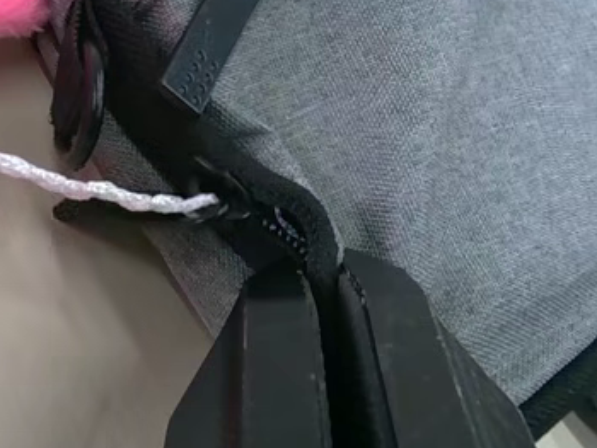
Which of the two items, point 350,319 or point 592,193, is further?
point 592,193

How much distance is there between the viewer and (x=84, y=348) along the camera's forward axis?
0.376 ft

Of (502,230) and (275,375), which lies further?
(502,230)

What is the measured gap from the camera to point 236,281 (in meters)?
0.10

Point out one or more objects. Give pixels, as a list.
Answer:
- thin white cord (29, 171)

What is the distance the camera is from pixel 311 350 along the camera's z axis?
0.07 m

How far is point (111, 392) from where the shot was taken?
114mm

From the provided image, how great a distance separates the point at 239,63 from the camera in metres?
0.11

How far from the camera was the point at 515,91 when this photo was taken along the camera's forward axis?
0.13m

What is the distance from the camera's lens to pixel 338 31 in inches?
4.51

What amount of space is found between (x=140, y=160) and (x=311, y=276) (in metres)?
0.04

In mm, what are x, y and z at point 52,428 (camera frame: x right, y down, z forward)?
(-40, 33, 107)

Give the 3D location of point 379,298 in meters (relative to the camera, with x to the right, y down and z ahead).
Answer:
(0.009, 0.008, 0.077)

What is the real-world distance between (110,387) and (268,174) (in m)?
0.05

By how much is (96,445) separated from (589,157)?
11.3 cm

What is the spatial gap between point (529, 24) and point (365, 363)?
104mm

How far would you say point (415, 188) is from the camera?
0.368 ft

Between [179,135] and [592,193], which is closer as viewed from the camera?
[179,135]
